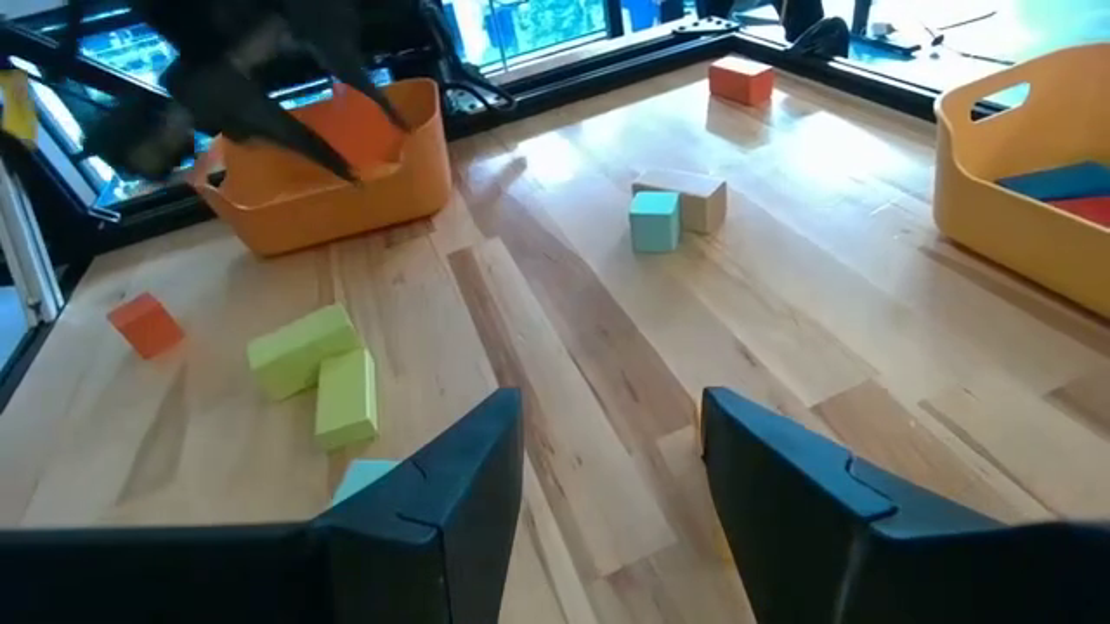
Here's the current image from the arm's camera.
front-most of the teal block at (652, 215), the red block at (741, 78) ... The teal block
the light green bar block at (287, 354) camera distance ... 13 in
the teal block at (652, 215) → the red block at (741, 78) length ... 10 in
